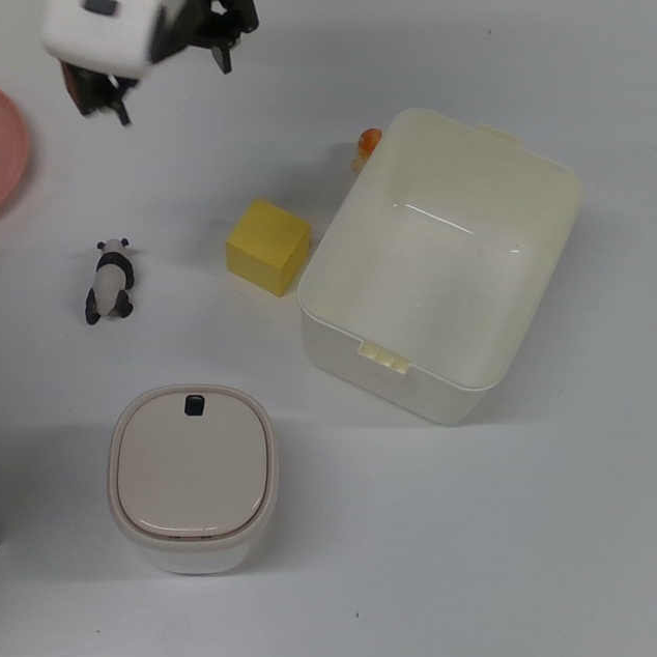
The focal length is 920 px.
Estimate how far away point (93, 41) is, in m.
0.538
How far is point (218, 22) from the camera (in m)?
0.706
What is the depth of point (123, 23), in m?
0.536
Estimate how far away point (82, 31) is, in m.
0.538
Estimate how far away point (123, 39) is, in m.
0.537
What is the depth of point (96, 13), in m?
0.538
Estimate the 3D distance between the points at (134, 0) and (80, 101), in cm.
15.2
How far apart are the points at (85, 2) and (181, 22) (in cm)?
8.5
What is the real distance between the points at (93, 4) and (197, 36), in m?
0.137
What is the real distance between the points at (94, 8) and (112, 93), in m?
0.149
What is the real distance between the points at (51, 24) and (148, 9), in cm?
5.8
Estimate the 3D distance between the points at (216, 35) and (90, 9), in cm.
16.2
